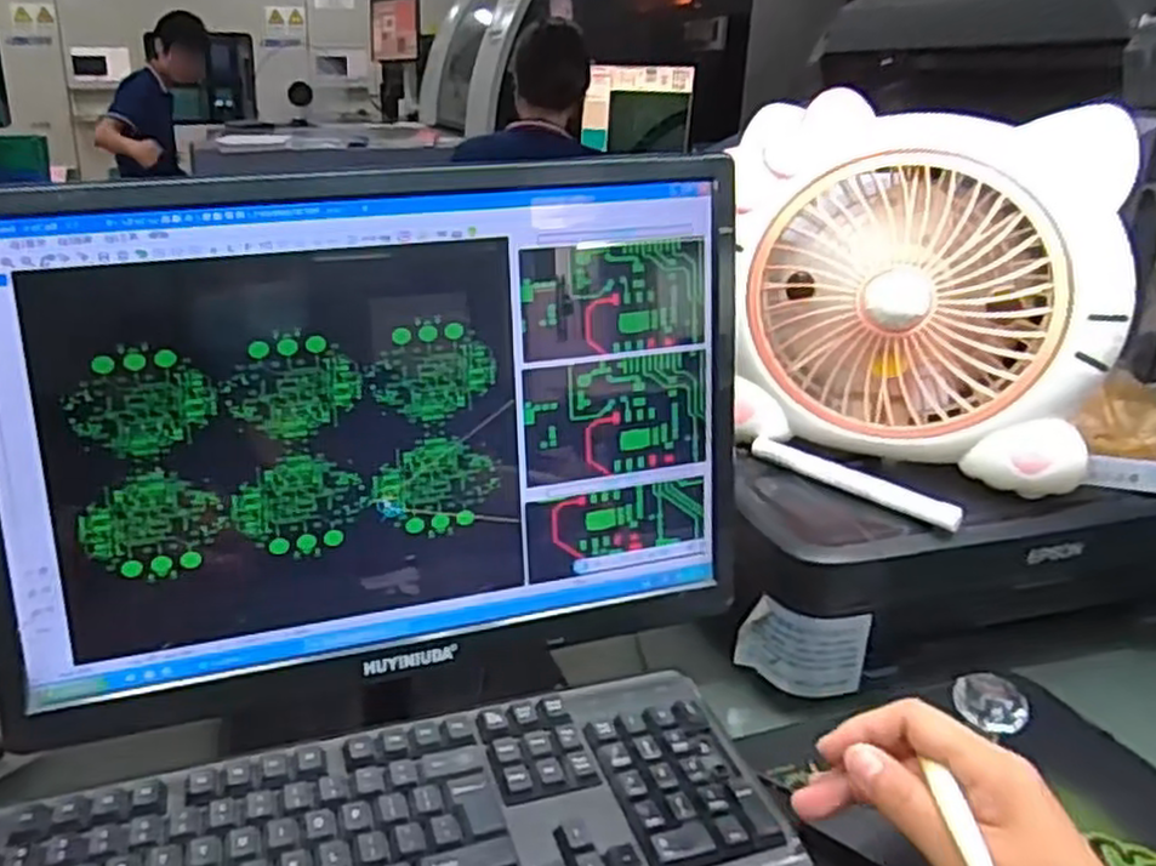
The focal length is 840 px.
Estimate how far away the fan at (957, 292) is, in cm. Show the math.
Endpoints: (736, 292), (1137, 292)
Actual size ≈ 28.4 cm
Apparent size = 1137 − 736 = 401 px
Depth = focal length × actual size ÷ apparent size = 840 × 28.4 ÷ 401 = 59.5 cm
